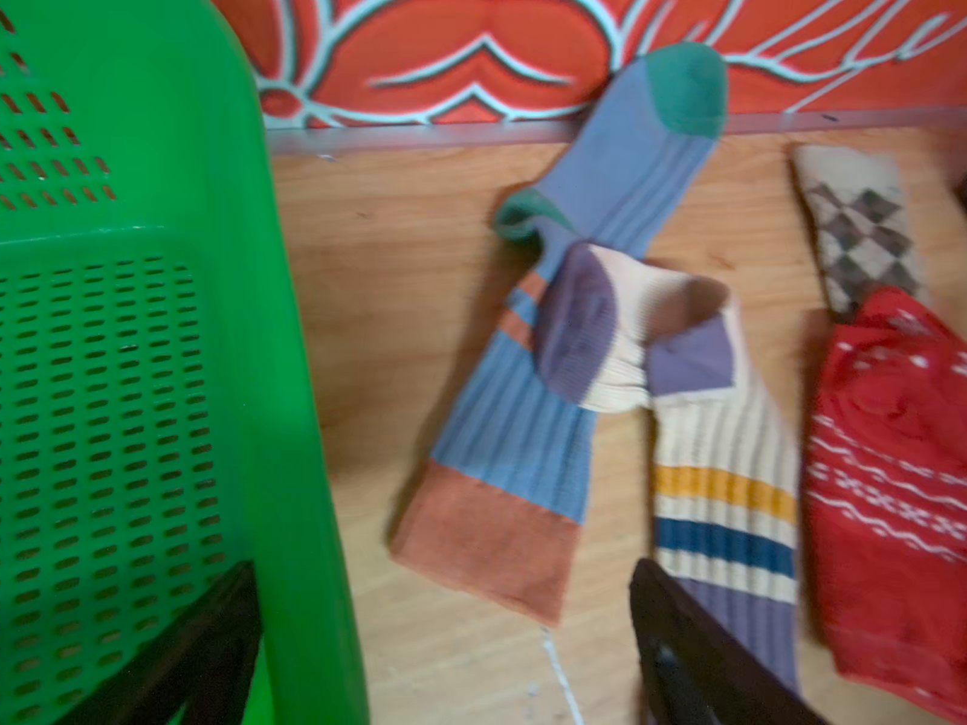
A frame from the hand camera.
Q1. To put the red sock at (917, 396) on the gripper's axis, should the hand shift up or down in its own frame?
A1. Down.

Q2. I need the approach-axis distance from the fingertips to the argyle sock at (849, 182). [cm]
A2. 22.5 cm.

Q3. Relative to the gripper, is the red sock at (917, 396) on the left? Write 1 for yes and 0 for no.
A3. 0

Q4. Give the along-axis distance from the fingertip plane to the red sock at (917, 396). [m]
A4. 0.108 m.

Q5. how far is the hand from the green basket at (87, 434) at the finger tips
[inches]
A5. 5.3 in.

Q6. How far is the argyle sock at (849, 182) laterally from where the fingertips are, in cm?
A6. Right: 27.0 cm.

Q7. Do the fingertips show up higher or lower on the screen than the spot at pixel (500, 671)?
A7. Higher.

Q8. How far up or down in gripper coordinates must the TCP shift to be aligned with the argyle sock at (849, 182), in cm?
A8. Up: 6.0 cm.

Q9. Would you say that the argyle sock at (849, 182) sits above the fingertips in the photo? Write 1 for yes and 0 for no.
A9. 1.

